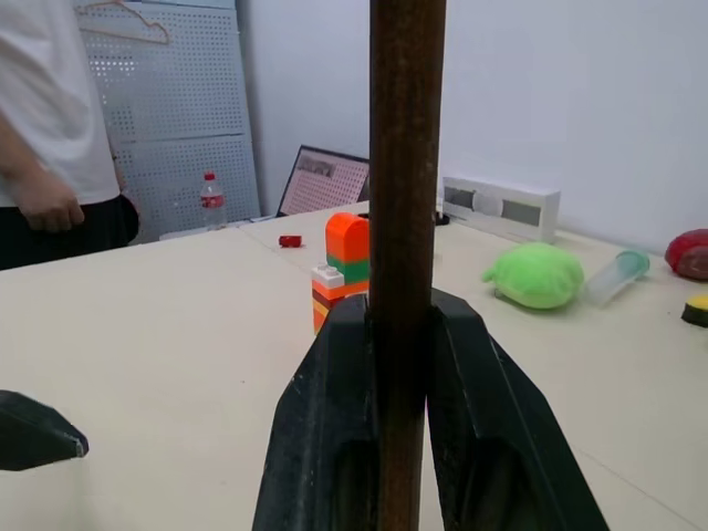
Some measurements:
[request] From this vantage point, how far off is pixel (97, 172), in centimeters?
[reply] 91.4 centimeters
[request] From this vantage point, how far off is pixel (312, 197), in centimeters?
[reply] 119.4 centimeters
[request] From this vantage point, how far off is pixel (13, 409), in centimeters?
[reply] 15.3 centimeters
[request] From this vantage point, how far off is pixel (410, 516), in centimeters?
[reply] 9.9 centimeters
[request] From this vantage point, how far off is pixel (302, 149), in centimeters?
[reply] 127.7 centimeters
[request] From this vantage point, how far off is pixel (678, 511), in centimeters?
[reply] 23.0 centimeters
